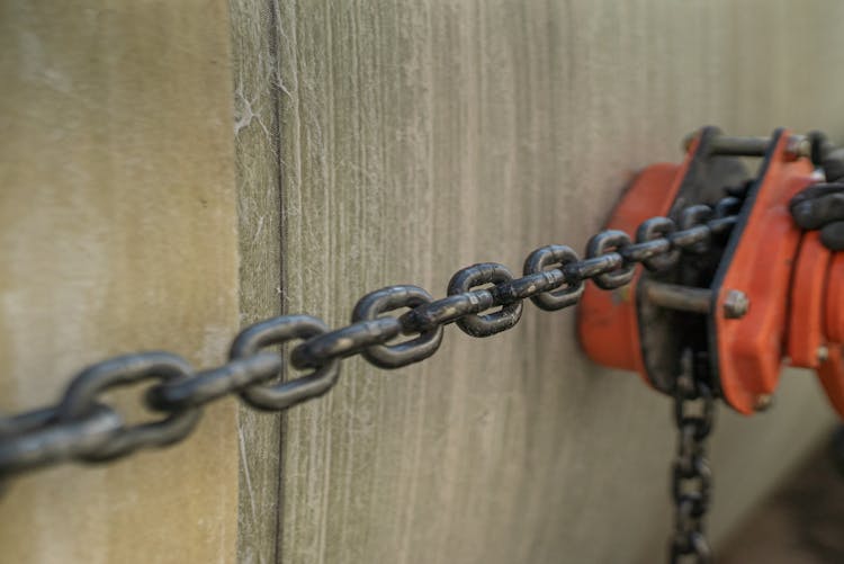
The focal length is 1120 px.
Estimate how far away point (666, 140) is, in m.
0.61
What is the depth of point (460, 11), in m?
0.48
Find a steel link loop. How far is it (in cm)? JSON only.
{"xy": [126, 377], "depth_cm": 31.7}
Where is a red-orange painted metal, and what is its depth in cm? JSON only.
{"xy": [620, 303], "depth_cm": 53.9}
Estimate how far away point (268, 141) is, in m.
0.42
